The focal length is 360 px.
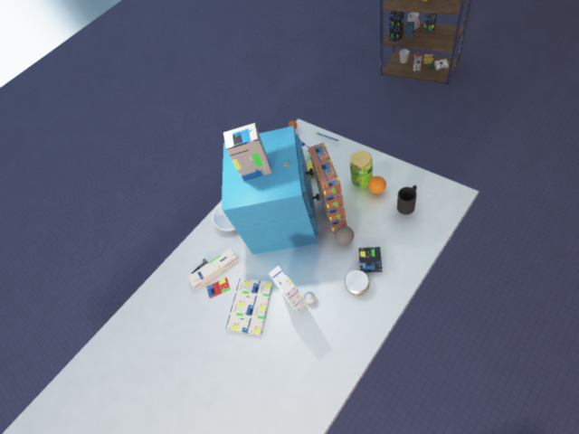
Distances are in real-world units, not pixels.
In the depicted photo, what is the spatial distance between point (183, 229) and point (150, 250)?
0.854ft

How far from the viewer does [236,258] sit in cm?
135.9

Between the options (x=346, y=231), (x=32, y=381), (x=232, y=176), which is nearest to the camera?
(x=232, y=176)

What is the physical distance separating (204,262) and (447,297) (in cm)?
127.2

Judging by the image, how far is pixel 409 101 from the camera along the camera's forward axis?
264.7cm

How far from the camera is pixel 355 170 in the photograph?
1351mm

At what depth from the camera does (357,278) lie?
1.204 metres

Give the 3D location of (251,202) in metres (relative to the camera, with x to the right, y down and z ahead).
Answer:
(-0.120, -0.044, 1.109)

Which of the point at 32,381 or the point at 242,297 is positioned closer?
the point at 242,297

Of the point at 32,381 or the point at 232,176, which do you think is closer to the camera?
the point at 232,176

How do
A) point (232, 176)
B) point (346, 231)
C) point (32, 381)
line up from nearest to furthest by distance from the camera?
point (232, 176) < point (346, 231) < point (32, 381)

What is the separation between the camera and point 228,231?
1464 mm

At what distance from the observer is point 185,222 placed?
98.20 inches

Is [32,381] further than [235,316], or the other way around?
[32,381]

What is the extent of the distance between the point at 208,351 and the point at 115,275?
1469 mm

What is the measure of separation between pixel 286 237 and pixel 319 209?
218 millimetres

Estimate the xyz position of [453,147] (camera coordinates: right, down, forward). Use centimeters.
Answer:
(108.3, -45.6, 234.3)

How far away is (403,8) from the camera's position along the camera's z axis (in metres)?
2.368

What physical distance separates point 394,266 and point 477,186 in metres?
1.252

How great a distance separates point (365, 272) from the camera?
1213mm

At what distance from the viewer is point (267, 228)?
4.031 feet

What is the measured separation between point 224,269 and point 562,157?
6.939ft

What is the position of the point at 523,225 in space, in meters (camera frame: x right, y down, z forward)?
(1.296, 0.048, 1.968)
